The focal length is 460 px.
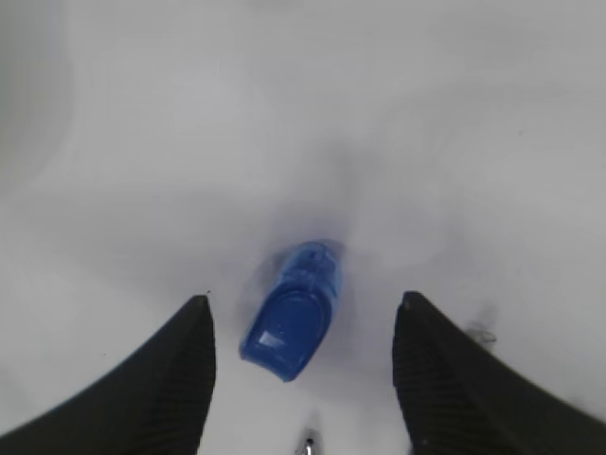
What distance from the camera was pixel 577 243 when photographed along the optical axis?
0.148m

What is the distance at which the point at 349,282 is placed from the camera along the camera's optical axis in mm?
158

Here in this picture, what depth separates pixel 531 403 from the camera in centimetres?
7.2

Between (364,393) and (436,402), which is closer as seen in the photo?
(436,402)

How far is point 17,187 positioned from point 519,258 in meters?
0.172

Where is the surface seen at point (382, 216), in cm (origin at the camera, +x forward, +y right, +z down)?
(15.3, 2.5, 0.2)

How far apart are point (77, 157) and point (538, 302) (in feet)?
0.530

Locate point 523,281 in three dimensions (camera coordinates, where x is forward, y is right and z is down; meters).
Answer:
(0.152, 0.071, 0.023)

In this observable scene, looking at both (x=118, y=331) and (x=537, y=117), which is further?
(x=118, y=331)

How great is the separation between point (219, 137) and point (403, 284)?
7.9 centimetres

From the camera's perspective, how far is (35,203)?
165 mm

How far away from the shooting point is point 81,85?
15.4 cm

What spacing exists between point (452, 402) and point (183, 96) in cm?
11.8

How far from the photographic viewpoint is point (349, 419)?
17.0 centimetres

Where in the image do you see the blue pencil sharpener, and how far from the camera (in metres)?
(294,309), 0.125 metres

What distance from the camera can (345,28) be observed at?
0.141 m

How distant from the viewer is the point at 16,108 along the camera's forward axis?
15.9cm

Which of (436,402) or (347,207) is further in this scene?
(347,207)
